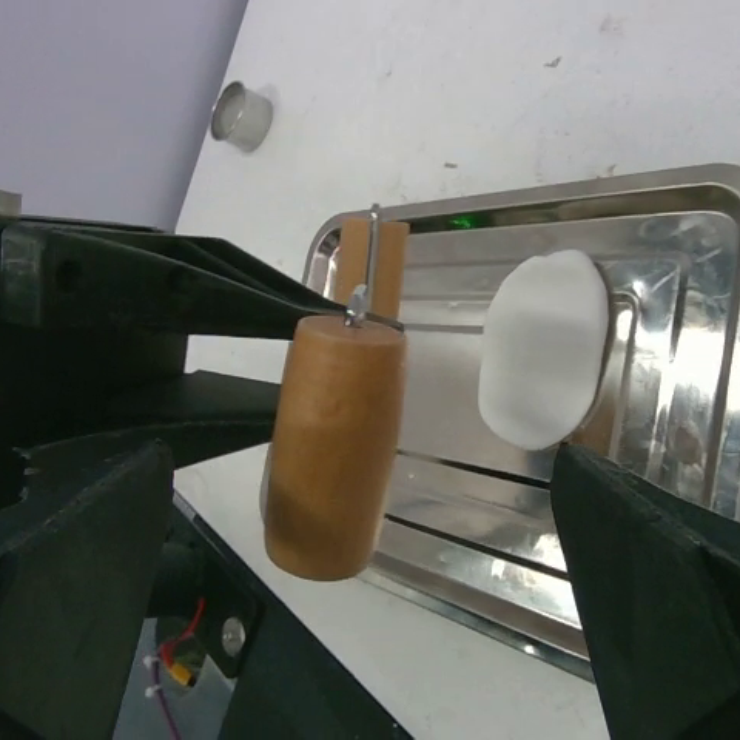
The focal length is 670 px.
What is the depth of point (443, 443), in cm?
42.6
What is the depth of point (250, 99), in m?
0.64
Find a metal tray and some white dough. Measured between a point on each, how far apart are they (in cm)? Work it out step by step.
Metal tray: at (676, 230), depth ≈ 34.3 cm
White dough: at (549, 309), depth ≈ 37.8 cm
Offset in the image plane ≈ 6.8 cm
Depth offset = 37.8 - 34.3 = 3.5 cm
Straight-line distance = √(offset in the image plane² + depth offset²) = √(6.8² + 3.5²) = 7.6 cm
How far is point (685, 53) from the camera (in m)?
0.36
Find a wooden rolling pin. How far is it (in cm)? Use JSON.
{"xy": [344, 366], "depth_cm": 14.5}
